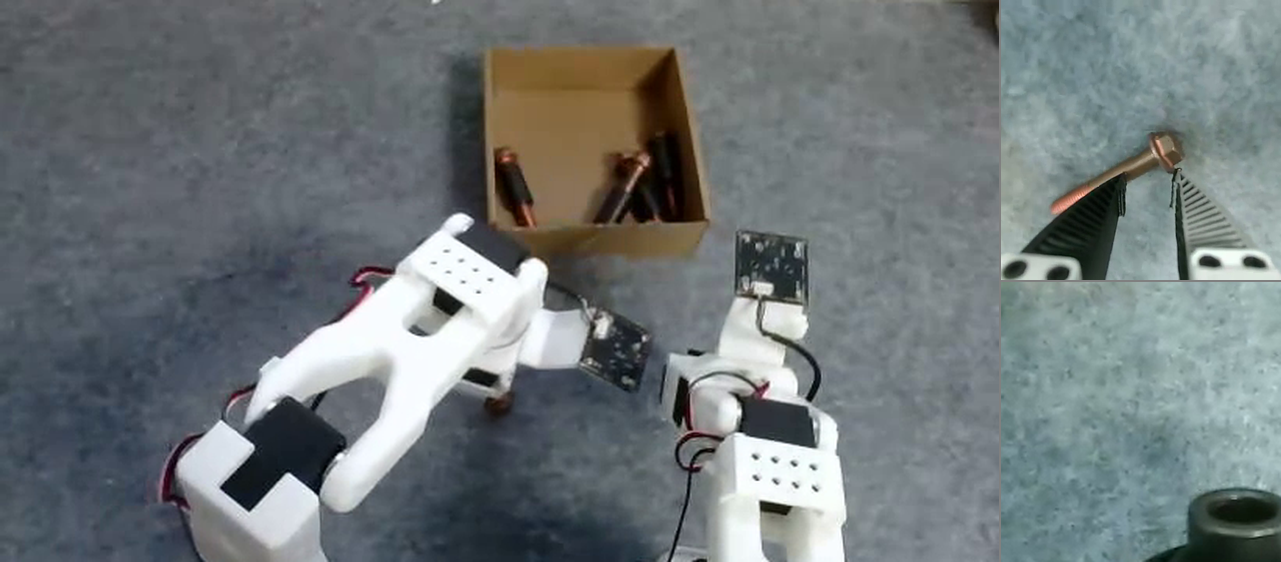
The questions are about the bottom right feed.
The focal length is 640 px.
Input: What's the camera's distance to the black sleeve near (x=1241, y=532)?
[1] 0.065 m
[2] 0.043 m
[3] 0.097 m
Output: [3]
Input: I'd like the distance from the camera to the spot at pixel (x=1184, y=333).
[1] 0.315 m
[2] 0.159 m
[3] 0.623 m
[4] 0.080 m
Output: [2]
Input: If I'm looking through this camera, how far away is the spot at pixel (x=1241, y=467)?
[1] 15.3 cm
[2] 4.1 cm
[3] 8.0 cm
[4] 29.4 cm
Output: [1]
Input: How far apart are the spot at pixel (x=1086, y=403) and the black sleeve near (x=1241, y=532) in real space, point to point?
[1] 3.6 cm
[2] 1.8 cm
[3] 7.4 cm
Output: [3]
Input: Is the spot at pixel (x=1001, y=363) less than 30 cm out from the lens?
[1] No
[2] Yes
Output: [2]
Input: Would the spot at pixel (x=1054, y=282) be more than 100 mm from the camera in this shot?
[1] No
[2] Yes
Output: [2]
